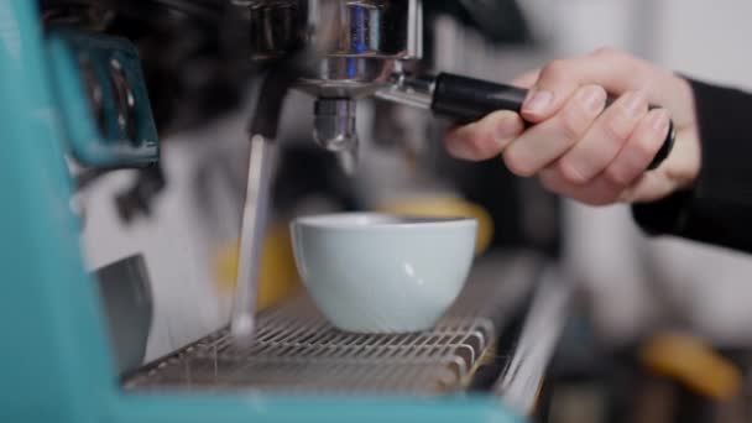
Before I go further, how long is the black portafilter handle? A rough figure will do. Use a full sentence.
Based on the photo, the length of the black portafilter handle is estimated at 5 in.
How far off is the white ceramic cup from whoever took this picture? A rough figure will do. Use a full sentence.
The range from the camera to the white ceramic cup is 21 in.
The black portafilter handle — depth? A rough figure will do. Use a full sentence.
Seen from the camera, the black portafilter handle lies at a depth of 23 in.
